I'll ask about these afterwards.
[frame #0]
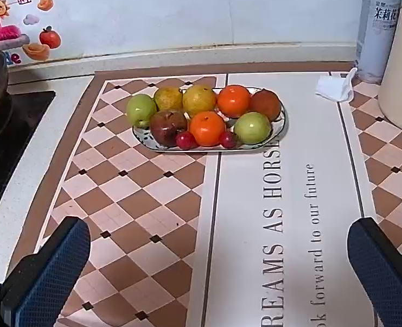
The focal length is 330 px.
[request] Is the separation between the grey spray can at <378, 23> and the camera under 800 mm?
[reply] Yes
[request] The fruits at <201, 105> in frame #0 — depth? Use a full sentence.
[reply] Measured from the camera, the fruits at <201, 105> in frame #0 is 578 mm away.
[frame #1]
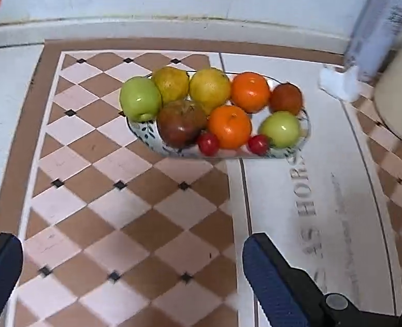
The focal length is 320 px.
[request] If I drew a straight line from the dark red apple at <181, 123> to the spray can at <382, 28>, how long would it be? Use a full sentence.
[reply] The distance separating the dark red apple at <181, 123> and the spray can at <382, 28> is roughly 426 mm.
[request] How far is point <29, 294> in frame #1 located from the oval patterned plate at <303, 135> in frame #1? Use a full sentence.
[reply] Between point <29, 294> in frame #1 and the oval patterned plate at <303, 135> in frame #1, the distance is 421 mm.
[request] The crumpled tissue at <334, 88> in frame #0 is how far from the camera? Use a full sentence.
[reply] The crumpled tissue at <334, 88> in frame #0 has a depth from the camera of 611 mm.
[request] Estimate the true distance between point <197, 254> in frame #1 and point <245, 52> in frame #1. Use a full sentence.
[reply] The actual distance between point <197, 254> in frame #1 and point <245, 52> in frame #1 is close to 383 mm.
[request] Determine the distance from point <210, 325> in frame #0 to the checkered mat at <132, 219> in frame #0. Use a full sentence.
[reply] In the real scene, point <210, 325> in frame #0 and the checkered mat at <132, 219> in frame #0 are separated by 204 mm, point to point.
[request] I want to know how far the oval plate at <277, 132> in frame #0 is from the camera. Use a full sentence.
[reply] Seen from the camera, the oval plate at <277, 132> in frame #0 lies at a depth of 545 mm.
